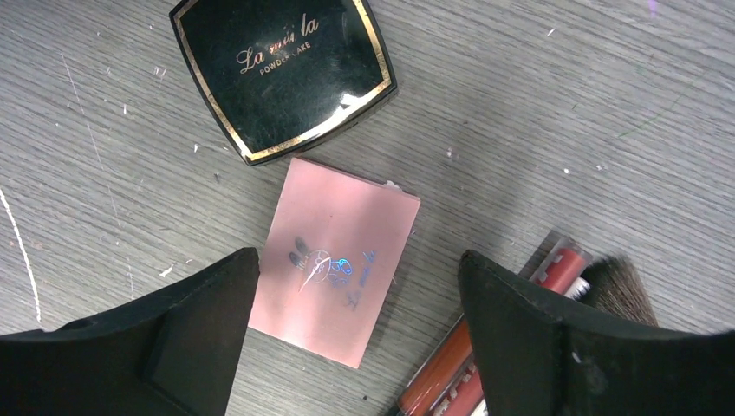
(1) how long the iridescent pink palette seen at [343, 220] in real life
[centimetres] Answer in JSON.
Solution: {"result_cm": 7.3}
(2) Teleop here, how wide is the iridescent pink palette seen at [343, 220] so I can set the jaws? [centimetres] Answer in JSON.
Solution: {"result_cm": 5.2}
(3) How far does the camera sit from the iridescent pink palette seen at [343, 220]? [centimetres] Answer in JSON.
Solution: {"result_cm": 14.4}
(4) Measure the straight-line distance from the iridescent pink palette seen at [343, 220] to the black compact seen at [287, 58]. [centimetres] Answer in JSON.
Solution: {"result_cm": 6.1}
